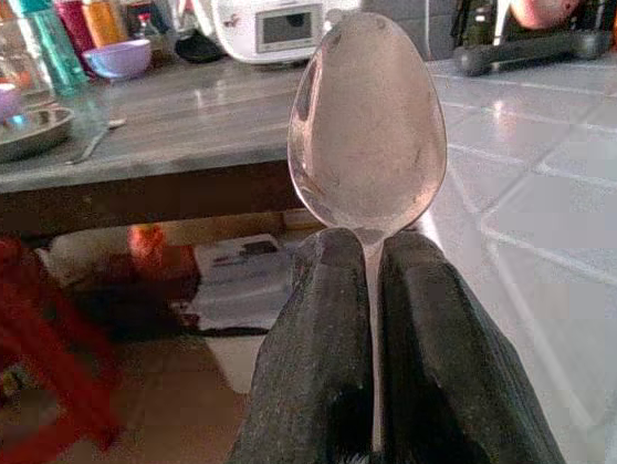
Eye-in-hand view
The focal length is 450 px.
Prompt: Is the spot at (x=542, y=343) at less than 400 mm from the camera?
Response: Yes.

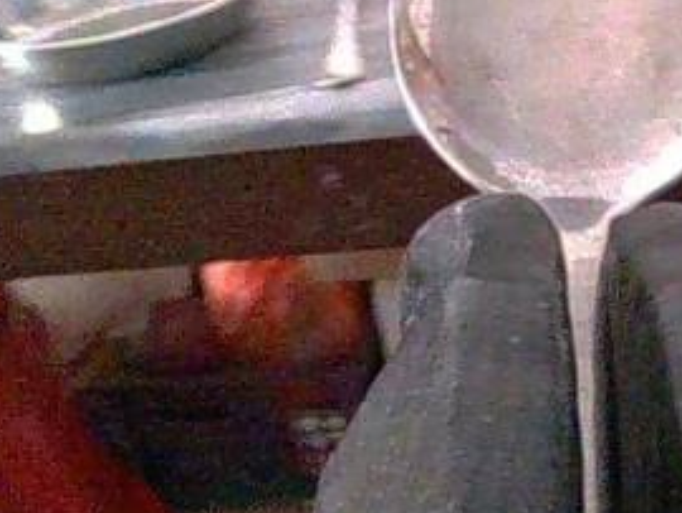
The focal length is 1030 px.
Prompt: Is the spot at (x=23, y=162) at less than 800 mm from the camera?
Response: Yes.

